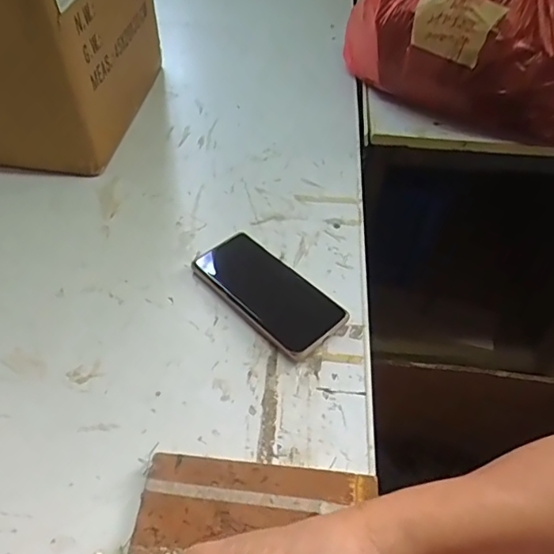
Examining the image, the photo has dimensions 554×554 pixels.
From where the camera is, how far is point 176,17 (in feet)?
3.799

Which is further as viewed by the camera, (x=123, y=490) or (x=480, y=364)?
(x=480, y=364)

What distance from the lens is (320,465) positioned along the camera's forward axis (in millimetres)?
434

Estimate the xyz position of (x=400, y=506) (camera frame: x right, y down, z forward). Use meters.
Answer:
(0.061, 0.114, 0.264)

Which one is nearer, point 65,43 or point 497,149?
point 65,43

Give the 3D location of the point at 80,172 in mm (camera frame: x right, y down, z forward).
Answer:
(-240, -127, 649)

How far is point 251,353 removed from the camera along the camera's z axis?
500 mm

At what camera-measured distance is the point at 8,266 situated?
1.822 ft

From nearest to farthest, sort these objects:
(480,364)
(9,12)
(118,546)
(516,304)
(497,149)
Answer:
1. (118,546)
2. (9,12)
3. (497,149)
4. (516,304)
5. (480,364)

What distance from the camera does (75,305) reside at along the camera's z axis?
1.741 feet

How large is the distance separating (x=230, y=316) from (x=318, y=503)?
197 millimetres

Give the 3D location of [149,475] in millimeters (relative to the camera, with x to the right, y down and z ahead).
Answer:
(-99, 154, 412)

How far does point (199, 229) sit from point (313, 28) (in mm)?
607

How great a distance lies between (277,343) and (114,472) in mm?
176

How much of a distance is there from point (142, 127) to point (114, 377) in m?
0.379

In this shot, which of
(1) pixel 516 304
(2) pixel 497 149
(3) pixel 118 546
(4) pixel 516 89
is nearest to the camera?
(3) pixel 118 546

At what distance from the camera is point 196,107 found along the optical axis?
767 mm

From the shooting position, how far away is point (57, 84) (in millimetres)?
566

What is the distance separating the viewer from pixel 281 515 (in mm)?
396

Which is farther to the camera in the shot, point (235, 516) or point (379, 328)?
point (379, 328)

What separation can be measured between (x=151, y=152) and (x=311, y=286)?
0.307 metres

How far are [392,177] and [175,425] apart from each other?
1.663 ft

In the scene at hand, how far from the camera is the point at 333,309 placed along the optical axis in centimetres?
52.7
